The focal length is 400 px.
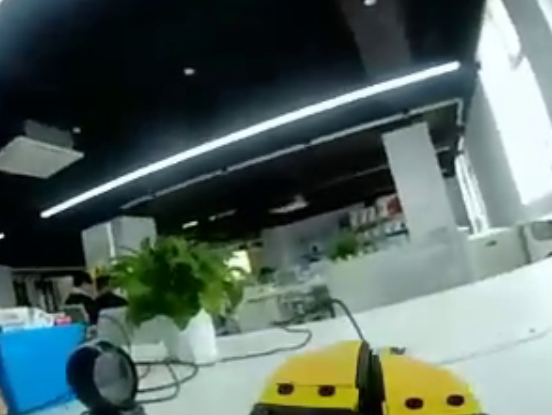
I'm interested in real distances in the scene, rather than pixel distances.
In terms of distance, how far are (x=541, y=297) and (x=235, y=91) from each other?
11.625 feet

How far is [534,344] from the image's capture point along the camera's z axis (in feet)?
1.270

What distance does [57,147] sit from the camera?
3.679 m

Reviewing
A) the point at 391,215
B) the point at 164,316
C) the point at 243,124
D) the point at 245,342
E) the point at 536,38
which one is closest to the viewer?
the point at 164,316

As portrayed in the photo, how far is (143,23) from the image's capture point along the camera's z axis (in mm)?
2630

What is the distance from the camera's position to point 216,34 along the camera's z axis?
2.917 m

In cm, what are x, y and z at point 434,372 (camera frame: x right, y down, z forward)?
(3.7, 4.3, 8.8)

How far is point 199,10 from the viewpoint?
262.2 cm

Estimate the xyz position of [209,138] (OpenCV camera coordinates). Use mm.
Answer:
(-786, -768, 4517)

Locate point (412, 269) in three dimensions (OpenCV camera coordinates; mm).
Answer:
(401, 193, 1143)

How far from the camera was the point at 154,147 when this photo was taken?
449.3cm

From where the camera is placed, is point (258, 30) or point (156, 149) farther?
point (156, 149)

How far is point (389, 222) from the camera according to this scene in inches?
209.24

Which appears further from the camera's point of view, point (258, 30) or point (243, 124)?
point (243, 124)

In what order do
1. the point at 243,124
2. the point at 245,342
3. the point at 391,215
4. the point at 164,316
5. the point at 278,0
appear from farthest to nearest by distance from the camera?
the point at 391,215 > the point at 243,124 > the point at 278,0 > the point at 245,342 > the point at 164,316

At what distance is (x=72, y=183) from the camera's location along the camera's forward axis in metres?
4.773

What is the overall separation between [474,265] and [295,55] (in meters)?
2.809

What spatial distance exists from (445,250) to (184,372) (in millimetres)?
805

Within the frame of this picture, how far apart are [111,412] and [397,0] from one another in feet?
10.606

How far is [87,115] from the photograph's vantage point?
3.578m

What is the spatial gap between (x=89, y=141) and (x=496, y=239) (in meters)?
4.058

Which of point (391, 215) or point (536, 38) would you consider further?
point (391, 215)

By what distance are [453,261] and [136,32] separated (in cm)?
270.9
